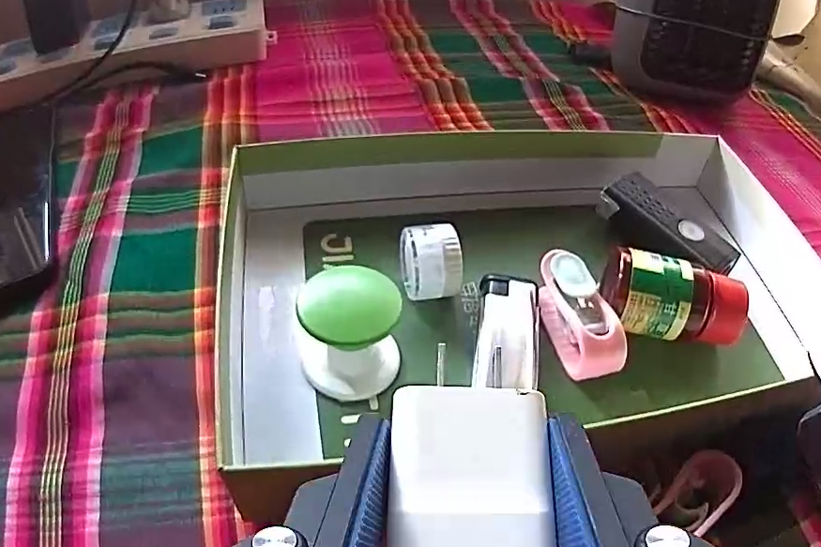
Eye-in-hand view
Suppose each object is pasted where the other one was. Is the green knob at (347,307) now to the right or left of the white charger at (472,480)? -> Right
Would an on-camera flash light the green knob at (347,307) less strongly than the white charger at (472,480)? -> Yes
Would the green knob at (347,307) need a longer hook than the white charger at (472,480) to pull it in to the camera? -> Yes
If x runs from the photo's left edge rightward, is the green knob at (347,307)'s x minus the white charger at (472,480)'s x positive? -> No
